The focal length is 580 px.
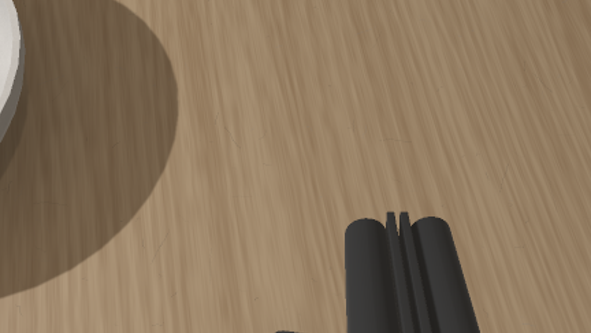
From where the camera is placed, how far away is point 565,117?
277 mm

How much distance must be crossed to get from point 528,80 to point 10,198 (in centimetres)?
25.2

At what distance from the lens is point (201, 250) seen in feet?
0.84

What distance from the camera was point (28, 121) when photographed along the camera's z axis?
0.928ft

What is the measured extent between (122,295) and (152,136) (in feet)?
0.24

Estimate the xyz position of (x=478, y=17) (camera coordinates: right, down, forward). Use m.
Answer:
(0.098, -0.080, 0.301)

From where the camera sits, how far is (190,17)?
304 mm

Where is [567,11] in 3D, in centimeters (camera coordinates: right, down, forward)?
(14.8, -8.4, 30.1)

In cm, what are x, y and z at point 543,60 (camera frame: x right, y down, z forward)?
(12.9, -5.5, 29.0)

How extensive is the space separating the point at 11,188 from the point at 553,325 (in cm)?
24.4

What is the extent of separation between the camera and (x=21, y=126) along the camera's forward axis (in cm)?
28.2

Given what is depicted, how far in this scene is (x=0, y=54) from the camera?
0.28 m

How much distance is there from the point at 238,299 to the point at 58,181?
99mm

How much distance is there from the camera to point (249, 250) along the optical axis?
0.841 ft

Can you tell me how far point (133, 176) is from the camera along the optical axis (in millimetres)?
271

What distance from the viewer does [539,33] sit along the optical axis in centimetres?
29.6
